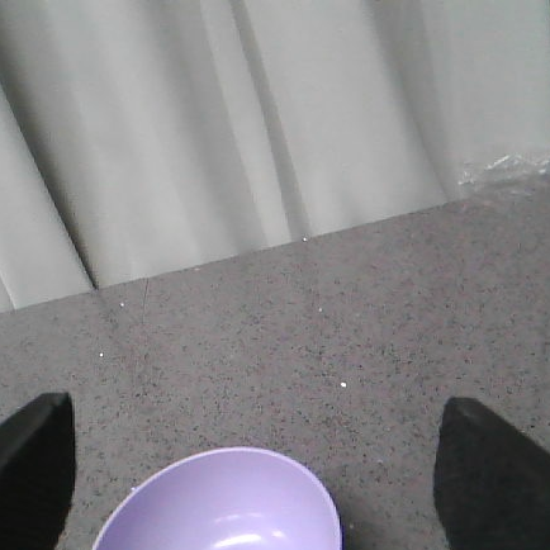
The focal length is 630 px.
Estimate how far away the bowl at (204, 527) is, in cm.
34.8
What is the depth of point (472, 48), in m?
0.66
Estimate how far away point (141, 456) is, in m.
0.48
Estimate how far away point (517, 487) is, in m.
0.09
